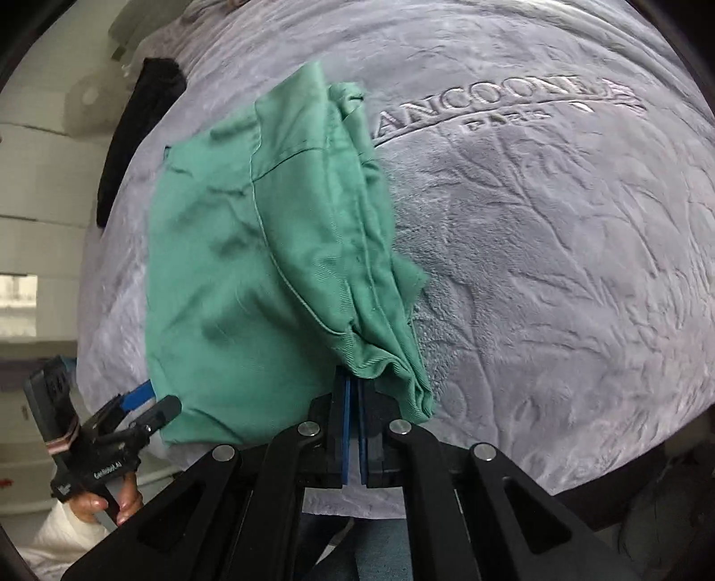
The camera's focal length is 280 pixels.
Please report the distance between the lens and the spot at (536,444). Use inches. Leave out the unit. 3.8
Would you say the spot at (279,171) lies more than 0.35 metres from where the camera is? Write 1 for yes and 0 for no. 0
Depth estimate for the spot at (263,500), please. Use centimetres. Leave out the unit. 4.9
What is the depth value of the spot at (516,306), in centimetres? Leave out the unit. 10.6
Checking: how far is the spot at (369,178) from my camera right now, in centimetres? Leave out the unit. 14.5
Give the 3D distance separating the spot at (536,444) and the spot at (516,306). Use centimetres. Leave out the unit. 6.9
